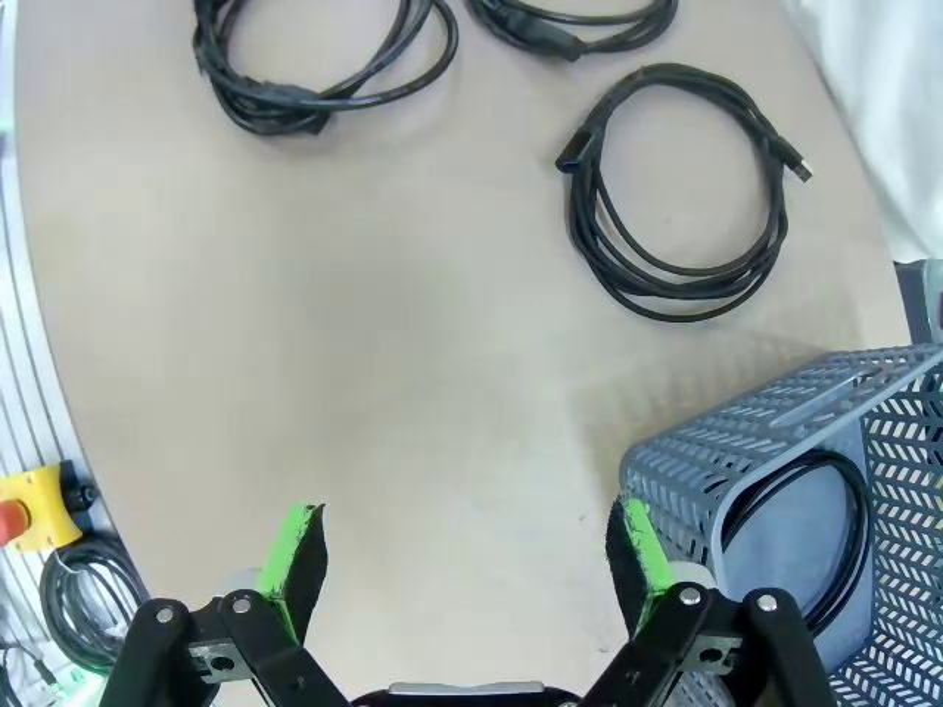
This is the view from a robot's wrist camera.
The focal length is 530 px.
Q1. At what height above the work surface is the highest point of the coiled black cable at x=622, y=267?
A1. 27 mm

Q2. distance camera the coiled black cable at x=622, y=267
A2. 295 mm

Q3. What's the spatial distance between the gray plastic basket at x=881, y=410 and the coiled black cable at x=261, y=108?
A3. 451 mm

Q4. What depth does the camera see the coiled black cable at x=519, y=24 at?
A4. 270 mm

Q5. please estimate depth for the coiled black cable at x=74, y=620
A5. 383 mm

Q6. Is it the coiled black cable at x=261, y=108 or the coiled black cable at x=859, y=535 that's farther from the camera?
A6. the coiled black cable at x=859, y=535

